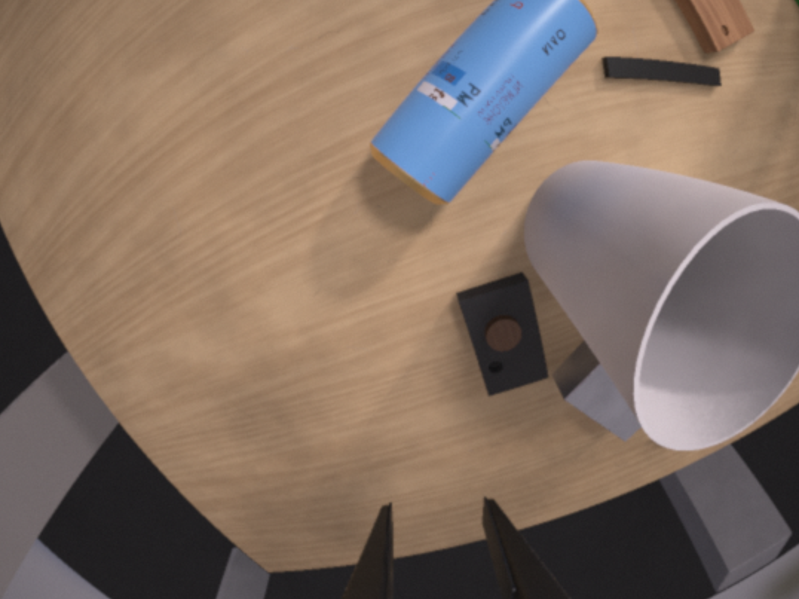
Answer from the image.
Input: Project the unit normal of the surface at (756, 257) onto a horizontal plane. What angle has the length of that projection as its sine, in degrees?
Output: 89°.
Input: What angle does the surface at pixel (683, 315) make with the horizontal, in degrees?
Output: 89°.
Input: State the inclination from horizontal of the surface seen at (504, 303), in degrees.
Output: 0°.
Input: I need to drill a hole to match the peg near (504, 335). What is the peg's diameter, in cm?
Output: 2 cm.
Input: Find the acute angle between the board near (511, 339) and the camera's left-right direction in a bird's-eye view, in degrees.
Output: 70°.
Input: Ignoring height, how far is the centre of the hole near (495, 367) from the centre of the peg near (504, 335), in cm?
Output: 3 cm.
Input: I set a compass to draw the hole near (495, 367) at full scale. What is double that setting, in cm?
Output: 1 cm.
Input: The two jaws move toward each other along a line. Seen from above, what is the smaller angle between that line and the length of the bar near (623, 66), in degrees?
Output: 9°.
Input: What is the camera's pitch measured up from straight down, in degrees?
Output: 23°.
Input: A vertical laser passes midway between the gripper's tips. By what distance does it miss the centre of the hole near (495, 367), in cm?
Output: 6 cm.
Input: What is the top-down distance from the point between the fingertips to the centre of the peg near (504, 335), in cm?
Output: 5 cm.
